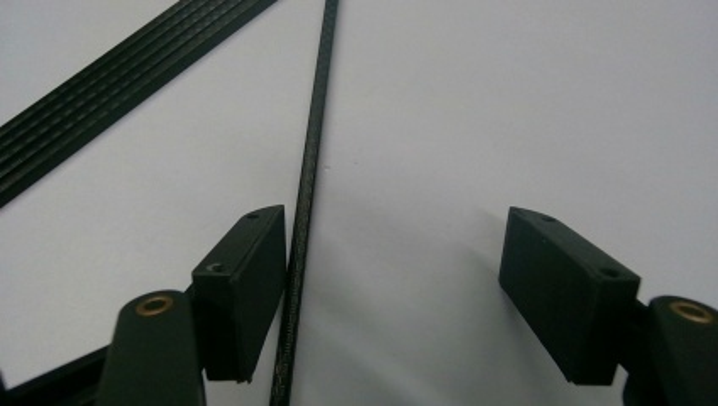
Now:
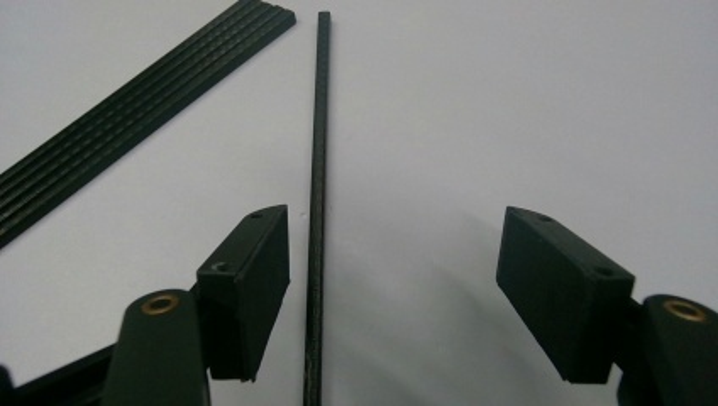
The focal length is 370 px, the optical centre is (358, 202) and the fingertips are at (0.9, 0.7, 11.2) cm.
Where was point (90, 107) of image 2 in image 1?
[71, 75]
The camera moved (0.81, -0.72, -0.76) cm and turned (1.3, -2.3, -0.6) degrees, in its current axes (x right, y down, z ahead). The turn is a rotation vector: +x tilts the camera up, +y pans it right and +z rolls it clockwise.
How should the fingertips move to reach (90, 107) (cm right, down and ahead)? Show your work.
In image 1: (71, 75)
Lens distortion: small
Without the rotation = (71, 75) rotated by (-1.3, 2.3, 0.6) degrees = (97, 85)
Disparity in y = 85 - 107 = -22 px
Pixels from centre = 85 - 202 = -117 px
Depth = (focal length × move down - pixels from centre × move ahead) / disparity = (370 × (-0.72) - (-117) × (-0.76)) / (-22) = (-266.4 - 88.92) / (-22) = -355.32 / (-22) = 16.2 cm
Right of the camera ≈ -11.9 cm
Down from the camera ≈ -4.2 cm
Offset = (right, down, depth) - fingertips = (-11.9, -4.2, 16.2) - (0.9, 0.7, 11.2) = (-12.8, -4.9, 5.0) cm
Between the fingers? no
